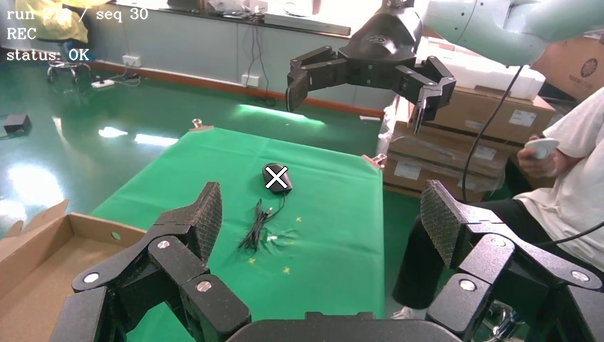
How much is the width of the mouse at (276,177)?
about 58mm
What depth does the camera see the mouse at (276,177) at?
about 753mm
